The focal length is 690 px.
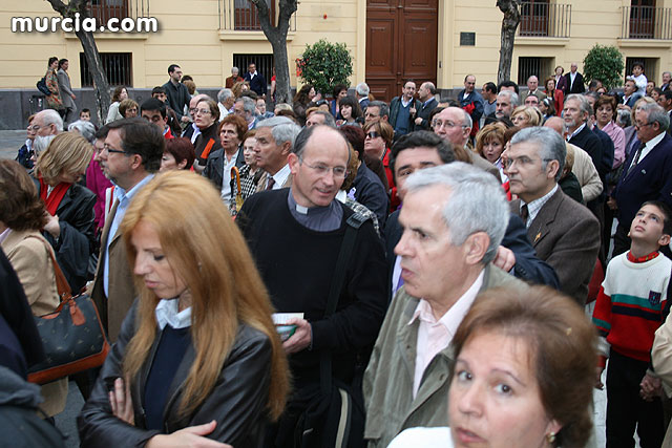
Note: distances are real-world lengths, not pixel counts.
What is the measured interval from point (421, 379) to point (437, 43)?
76.6ft

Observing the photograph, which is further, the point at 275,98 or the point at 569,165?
the point at 275,98

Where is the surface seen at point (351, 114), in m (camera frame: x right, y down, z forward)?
(0.23, -1.66, 10.52)

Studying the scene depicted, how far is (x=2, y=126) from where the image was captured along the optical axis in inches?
791

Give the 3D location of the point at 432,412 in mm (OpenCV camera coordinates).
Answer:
(320, 630, 2309)

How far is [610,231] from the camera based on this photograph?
28.4 ft

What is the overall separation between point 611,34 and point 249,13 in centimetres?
1338

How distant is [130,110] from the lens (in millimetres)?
9562

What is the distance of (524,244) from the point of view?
10.4ft

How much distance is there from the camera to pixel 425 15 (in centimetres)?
2423

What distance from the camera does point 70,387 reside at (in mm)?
5605

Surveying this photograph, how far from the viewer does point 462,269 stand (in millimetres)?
2430

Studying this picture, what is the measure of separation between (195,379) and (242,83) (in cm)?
1200

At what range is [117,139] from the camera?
4141mm

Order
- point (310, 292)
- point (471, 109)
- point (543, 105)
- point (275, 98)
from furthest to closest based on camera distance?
point (275, 98) > point (471, 109) > point (543, 105) > point (310, 292)

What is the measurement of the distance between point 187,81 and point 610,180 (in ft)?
32.1

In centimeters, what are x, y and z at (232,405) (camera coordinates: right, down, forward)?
(-33, 58, 223)

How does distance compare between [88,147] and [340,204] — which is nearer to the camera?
[340,204]

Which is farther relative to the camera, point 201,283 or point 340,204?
point 340,204

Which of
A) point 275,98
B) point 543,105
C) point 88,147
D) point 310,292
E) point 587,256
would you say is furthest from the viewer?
point 275,98

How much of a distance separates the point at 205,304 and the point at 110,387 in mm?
504

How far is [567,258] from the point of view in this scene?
3770mm

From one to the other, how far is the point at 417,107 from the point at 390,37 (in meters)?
11.5
